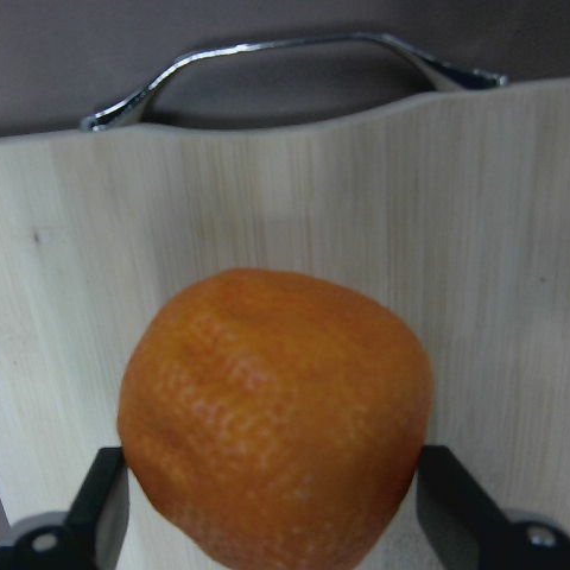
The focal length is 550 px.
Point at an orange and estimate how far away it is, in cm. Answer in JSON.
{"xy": [276, 392], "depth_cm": 12.0}
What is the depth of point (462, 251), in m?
0.166
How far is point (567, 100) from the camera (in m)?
0.148
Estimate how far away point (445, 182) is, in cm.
15.9
